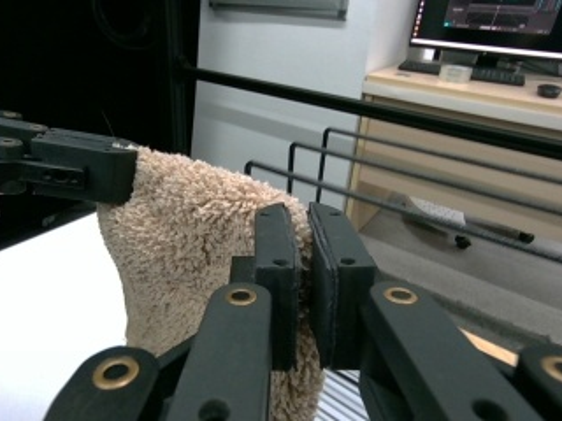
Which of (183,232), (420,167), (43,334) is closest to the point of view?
(183,232)

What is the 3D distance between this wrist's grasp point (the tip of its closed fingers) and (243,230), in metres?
0.02

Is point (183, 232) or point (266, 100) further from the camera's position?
point (266, 100)

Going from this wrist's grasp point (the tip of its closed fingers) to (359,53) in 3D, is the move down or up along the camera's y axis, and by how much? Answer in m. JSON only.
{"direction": "up", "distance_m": 0.561}

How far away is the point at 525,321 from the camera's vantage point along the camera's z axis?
1.39 metres

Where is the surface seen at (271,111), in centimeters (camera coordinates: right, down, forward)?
(-4.5, -43.7, 168.0)

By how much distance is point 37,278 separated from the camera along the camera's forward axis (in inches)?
19.97

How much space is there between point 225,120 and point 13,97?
883 mm

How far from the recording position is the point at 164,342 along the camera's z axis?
0.16 metres

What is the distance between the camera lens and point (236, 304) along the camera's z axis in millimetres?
68

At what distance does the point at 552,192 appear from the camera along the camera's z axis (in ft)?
4.02

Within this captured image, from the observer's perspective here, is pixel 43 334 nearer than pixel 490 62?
Yes

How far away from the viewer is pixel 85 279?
51.3 centimetres

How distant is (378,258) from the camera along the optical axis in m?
1.67

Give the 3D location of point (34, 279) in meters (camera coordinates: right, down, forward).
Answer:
(-0.338, 0.095, 0.504)

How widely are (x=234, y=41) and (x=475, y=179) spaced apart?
109.8 centimetres

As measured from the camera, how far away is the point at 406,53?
5.419ft

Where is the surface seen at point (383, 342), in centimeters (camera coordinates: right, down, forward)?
(1.7, 2.3, 6.6)

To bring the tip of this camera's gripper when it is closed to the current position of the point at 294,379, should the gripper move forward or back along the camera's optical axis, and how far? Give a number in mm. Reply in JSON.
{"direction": "back", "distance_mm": 23}

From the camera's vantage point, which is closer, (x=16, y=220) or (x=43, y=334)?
(x=43, y=334)

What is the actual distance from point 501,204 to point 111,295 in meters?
1.28

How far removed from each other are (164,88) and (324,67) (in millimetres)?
637

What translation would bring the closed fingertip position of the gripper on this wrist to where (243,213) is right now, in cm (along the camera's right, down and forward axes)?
(-1.6, -0.6, 1.3)

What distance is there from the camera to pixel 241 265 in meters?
0.10

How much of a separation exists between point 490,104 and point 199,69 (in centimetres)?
101.1

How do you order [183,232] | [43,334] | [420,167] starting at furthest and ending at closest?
[420,167] → [43,334] → [183,232]

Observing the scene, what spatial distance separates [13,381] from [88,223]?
307 millimetres
